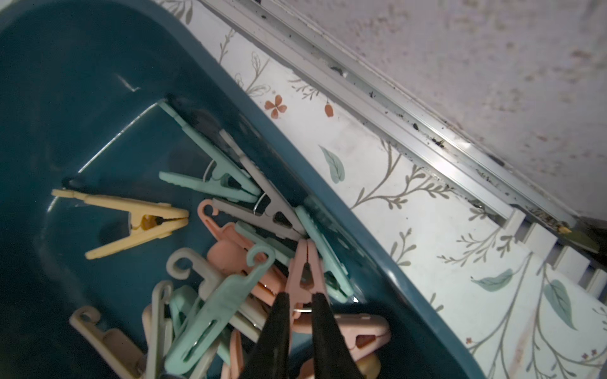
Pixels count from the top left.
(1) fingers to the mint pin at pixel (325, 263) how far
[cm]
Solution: 3.2 cm.
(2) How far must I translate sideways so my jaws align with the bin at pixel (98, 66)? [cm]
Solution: Left: 9.9 cm.
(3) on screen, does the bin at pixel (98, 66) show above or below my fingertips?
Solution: Above.
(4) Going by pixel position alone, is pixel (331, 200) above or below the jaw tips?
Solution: Above.
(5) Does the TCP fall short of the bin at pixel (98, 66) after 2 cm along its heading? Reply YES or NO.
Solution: YES.
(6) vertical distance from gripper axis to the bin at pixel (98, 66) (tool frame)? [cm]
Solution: Up: 9.0 cm.
